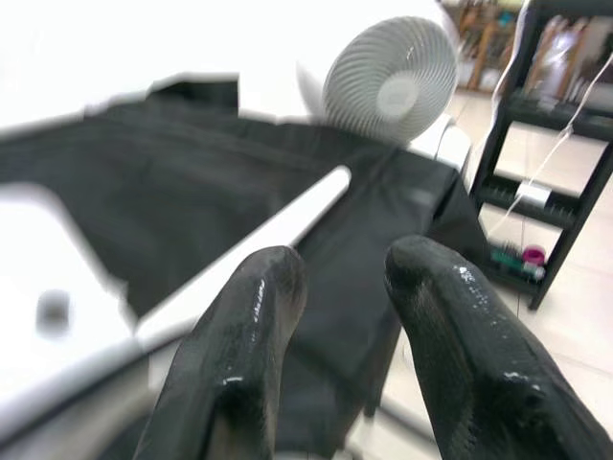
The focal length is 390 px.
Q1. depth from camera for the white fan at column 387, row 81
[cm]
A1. 64.7 centimeters

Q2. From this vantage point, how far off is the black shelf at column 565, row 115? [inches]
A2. 40.5 inches

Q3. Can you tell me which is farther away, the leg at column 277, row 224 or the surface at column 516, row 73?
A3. The surface at column 516, row 73

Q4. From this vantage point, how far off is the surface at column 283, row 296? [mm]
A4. 82 millimeters

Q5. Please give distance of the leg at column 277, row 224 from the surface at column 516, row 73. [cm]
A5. 105.0 centimeters

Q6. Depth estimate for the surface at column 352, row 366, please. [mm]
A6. 270 millimeters

